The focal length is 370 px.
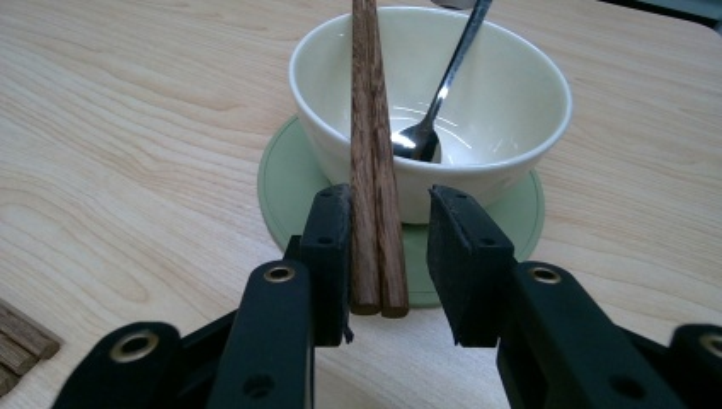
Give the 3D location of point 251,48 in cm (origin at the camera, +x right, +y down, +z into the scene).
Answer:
(-8.8, -12.5, 29.6)

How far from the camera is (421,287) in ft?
0.56

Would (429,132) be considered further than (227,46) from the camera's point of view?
No

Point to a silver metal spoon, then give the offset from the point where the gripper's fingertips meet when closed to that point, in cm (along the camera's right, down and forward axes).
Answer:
(435, 111), offset (3.0, -5.5, 8.0)

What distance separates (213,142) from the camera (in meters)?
0.23

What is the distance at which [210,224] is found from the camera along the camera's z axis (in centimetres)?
18.9

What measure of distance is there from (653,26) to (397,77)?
0.32 m

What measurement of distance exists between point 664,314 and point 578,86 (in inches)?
7.32

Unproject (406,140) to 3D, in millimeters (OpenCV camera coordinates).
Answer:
(23, -32, 185)

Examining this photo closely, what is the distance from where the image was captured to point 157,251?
178 mm

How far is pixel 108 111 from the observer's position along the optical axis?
0.24 metres

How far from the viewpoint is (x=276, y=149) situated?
0.720 ft

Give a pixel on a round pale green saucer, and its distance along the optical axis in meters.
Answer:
(283, 181), 0.204 meters

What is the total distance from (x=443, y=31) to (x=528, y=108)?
2.51 inches

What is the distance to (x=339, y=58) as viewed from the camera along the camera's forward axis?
0.19 m

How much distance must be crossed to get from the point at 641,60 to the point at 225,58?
1.141ft

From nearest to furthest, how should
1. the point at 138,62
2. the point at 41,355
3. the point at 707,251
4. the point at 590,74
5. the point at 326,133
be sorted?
the point at 326,133 < the point at 41,355 < the point at 707,251 < the point at 138,62 < the point at 590,74

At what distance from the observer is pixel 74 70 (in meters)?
0.27

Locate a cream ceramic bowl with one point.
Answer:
(513, 94)

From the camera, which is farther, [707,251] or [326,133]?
[707,251]
